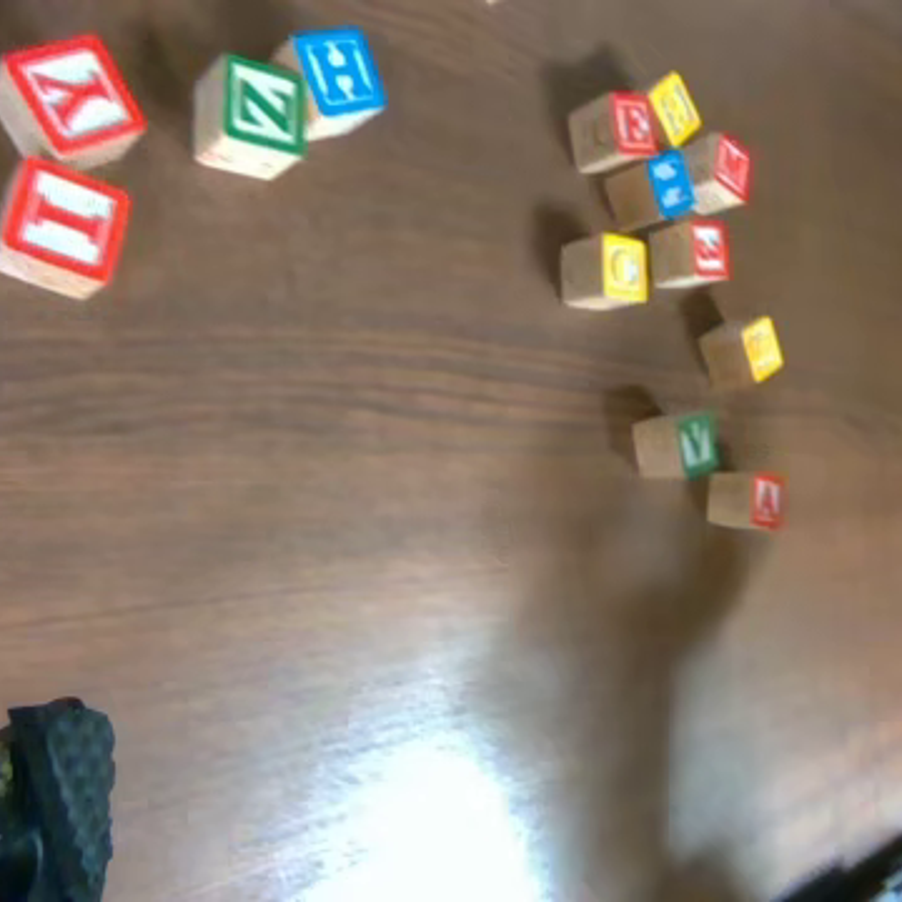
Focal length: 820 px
Input: What planar move lines the claw up with the yellow block seen at column 672, row 101, no forward motion?
A. right 86 millimeters; up 50 millimeters B. right 86 millimeters; down 50 millimeters C. left 86 millimeters; down 50 millimeters D. left 86 millimeters; up 50 millimeters
Output: A
Input: Whether the wooden block seen at column 66, row 211 is to the gripper's right.
A. No B. Yes
Output: A
Input: The wooden block seen at column 66, row 211: how far above or below the gripper axis, as the wrist camera sees it?
A. up 30 millimeters B. down 30 millimeters
Output: A
Input: From the fingertips, how far forward (along the gripper axis) is the yellow block seen at column 672, row 101?
A. 393 millimeters B. 224 millimeters C. 127 millimeters
Output: A
